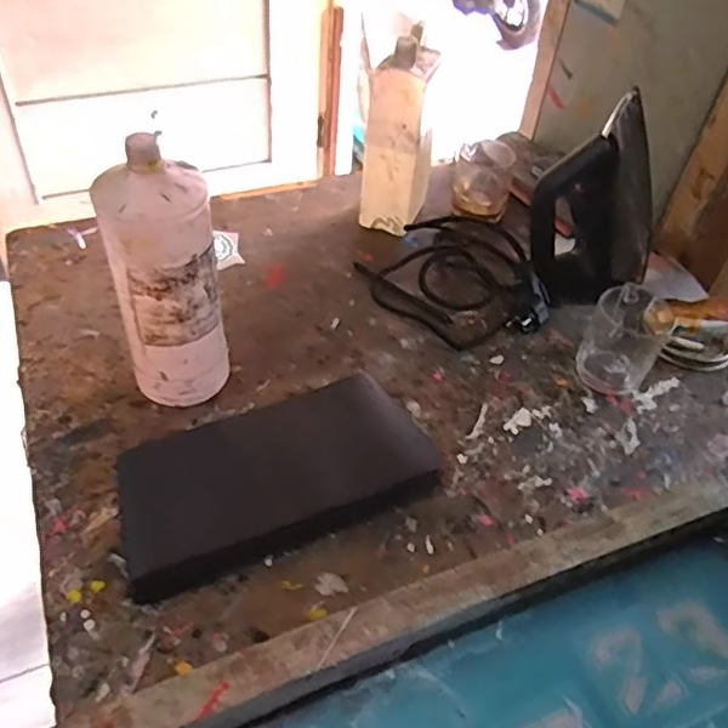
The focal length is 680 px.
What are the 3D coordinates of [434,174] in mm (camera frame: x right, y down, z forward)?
(92, -247, 888)

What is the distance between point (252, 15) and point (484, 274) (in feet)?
3.25

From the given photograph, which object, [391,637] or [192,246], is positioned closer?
[391,637]

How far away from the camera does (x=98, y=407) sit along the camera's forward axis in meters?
0.60

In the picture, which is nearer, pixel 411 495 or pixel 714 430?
pixel 411 495

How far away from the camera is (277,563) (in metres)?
0.51

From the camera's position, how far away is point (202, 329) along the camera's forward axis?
21.96 inches

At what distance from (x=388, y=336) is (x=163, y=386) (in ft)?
0.73

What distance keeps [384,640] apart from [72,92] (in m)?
1.33

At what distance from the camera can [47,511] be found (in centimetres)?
53.0

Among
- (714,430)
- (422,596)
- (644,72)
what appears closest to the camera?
(422,596)

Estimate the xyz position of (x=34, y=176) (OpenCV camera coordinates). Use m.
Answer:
(-0.707, -0.402, 1.464)

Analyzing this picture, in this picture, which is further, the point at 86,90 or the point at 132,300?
the point at 86,90

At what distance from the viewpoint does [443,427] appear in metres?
0.61

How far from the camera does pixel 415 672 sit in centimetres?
46.3

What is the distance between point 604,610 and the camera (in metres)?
0.50

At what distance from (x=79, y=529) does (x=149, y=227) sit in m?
0.24

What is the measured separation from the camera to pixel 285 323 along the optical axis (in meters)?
0.69

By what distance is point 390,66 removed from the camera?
0.68 meters

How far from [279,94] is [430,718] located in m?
1.40

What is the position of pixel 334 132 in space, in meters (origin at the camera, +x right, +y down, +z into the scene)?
(-0.074, -0.578, 1.707)

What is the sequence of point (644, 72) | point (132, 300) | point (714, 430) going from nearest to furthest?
point (132, 300) → point (714, 430) → point (644, 72)

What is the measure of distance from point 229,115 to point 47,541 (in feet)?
4.04
